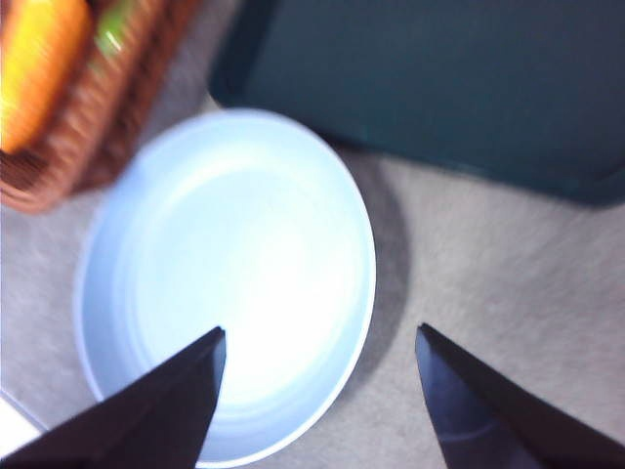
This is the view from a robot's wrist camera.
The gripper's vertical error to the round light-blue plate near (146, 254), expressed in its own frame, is 5.2 cm down.
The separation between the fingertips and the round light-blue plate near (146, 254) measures 21.9 cm.
